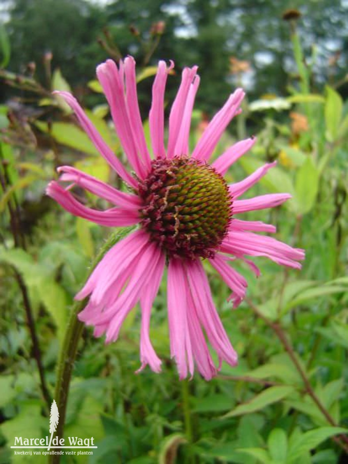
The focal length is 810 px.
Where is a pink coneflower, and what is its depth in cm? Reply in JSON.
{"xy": [170, 219], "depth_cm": 24.1}
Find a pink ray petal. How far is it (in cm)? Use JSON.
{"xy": [145, 319], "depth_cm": 21.7}
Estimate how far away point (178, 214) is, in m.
0.244
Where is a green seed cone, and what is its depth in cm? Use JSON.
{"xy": [185, 207], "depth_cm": 24.6}
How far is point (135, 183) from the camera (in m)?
0.240
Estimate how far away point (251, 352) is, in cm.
34.3
